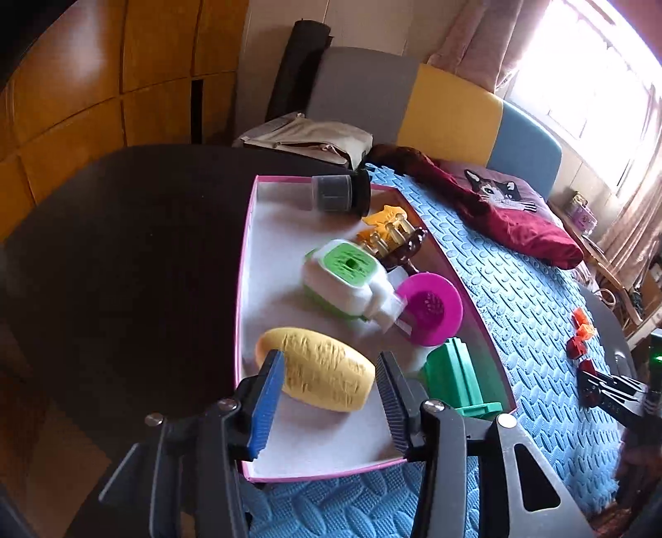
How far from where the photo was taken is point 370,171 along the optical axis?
1.376ft

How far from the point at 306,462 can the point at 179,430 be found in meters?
0.090

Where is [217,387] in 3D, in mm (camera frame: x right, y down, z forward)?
(-82, 73, 165)

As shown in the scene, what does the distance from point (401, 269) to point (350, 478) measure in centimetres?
19.5

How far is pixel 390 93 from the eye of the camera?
28.53 inches

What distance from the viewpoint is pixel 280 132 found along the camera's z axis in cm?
61.7

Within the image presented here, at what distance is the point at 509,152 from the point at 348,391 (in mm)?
1110

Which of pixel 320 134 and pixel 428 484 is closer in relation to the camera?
pixel 428 484

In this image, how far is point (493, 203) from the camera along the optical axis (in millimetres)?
625

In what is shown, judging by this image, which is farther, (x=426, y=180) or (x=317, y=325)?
(x=426, y=180)

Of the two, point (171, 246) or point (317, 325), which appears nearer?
point (317, 325)

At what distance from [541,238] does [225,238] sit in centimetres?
52.4

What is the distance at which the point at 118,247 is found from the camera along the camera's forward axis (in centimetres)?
23.5

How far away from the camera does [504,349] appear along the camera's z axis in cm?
21.0

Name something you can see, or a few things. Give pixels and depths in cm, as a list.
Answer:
- green block (455, 378): 14.1 cm
- pink-rimmed tray (244, 265): 18.9 cm
- dark jar (339, 193): 26.4 cm
- magenta cup (430, 308): 18.0 cm
- cat cushion (502, 193): 65.8 cm

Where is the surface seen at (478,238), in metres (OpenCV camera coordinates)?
(0.238, -0.080, 0.349)

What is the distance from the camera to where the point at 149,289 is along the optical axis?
20.7 centimetres

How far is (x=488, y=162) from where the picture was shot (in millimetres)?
773
